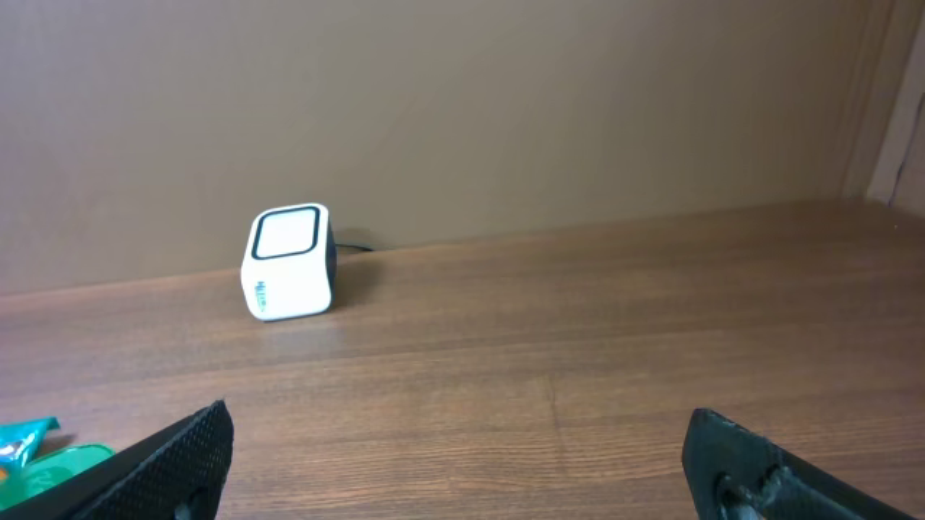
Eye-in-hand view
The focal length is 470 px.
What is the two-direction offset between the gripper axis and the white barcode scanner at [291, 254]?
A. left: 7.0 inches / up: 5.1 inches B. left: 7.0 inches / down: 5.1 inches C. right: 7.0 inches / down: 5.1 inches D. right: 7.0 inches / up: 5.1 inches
B
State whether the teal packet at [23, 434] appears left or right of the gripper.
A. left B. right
A
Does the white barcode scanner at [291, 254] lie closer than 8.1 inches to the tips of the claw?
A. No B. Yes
A
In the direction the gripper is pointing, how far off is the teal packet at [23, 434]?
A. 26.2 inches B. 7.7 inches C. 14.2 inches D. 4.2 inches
B
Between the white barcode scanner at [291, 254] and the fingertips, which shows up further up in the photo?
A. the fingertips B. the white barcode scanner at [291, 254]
B
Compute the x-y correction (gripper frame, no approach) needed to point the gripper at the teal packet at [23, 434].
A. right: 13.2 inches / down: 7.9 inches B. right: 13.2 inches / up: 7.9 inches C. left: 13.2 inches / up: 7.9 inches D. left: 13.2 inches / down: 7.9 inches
D
